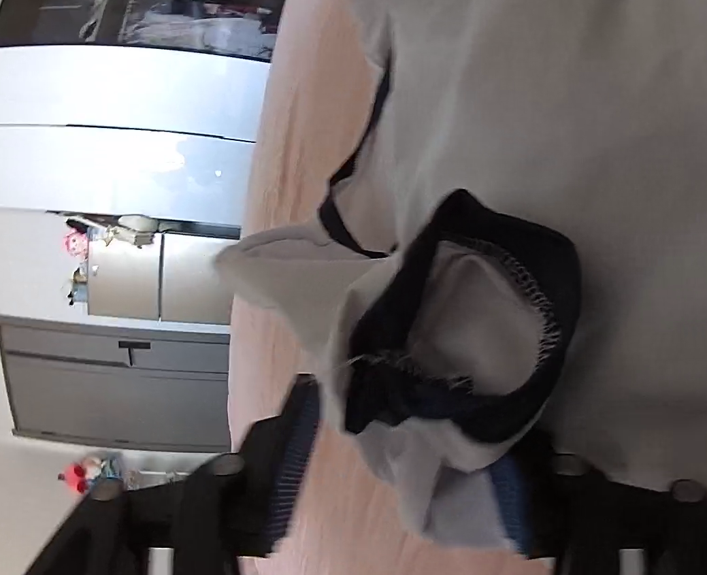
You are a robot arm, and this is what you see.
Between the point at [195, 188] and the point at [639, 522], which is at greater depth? That's the point at [195, 188].
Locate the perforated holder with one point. No perforated holder in view, so I can't say.
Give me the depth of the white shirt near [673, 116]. It's roughly 7.8cm from the lens.
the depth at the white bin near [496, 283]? I can't tell, because I don't see any white bin.
